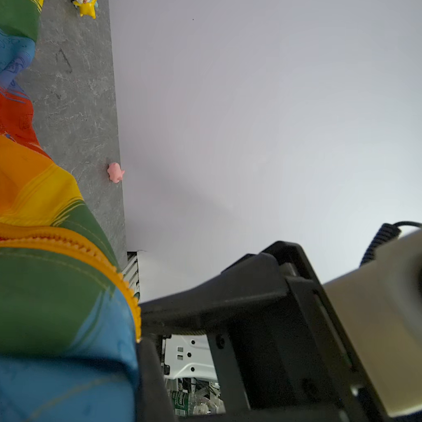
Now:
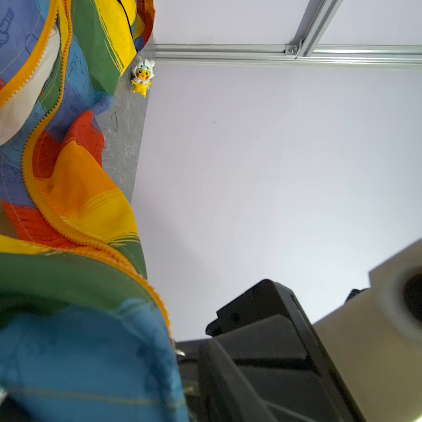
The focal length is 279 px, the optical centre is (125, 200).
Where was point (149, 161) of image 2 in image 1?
[129, 89]
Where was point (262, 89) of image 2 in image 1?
out of view
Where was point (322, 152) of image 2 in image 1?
[328, 14]
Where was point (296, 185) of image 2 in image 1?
[300, 66]
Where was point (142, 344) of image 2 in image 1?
moved
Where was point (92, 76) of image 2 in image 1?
out of view
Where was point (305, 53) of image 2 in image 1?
out of view
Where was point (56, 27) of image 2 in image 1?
out of view
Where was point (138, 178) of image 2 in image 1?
[122, 113]
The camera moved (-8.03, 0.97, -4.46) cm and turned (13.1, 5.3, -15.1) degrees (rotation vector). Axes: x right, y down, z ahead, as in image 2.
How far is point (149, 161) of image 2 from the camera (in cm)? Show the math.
Match in image 1: (129, 89)
Lens distortion: small, but non-square pixels can throw off triangulation
Estimated depth ~ 80.5 cm
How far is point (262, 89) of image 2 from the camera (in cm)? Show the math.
Match in image 1: out of view, so can't triangulate
Estimated depth ~ 76.1 cm
